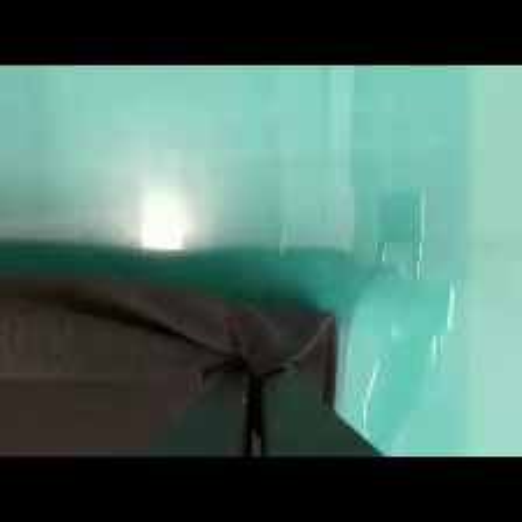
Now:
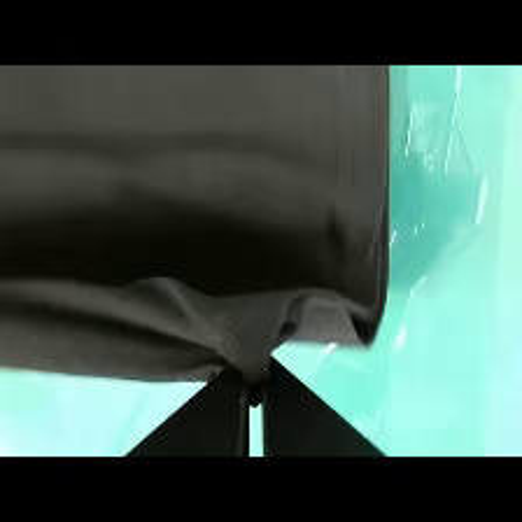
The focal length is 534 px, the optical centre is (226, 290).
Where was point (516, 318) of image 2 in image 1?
out of view
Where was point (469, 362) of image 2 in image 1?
out of view
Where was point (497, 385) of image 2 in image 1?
out of view
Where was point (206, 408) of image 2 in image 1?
on the gripper
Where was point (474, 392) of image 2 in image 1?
out of view
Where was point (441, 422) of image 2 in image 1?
out of view
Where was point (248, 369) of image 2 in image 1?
on the gripper
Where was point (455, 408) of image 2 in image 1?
out of view
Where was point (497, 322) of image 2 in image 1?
out of view
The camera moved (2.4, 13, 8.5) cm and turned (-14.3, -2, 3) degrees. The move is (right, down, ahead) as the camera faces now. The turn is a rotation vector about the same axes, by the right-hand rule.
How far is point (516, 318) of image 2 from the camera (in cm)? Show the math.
Match in image 1: out of view, so can't triangulate
Depth by eye ≈ 28.6 cm
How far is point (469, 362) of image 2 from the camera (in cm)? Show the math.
Match in image 1: out of view, so can't triangulate
Depth by eye ≈ 30.2 cm
